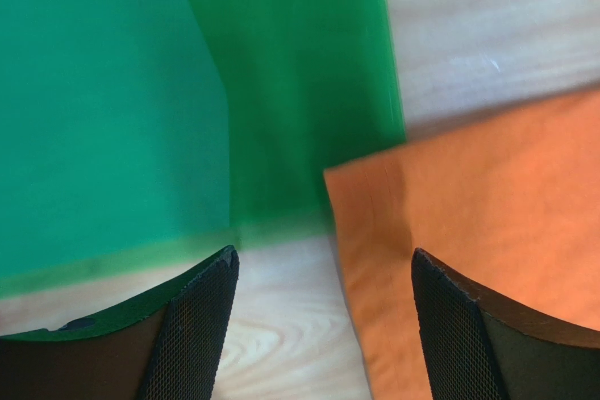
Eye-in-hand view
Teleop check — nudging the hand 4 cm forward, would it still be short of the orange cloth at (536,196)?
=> No
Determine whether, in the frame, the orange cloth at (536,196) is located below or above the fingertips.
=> Above
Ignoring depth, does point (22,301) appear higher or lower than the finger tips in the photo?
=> Lower
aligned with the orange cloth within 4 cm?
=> No
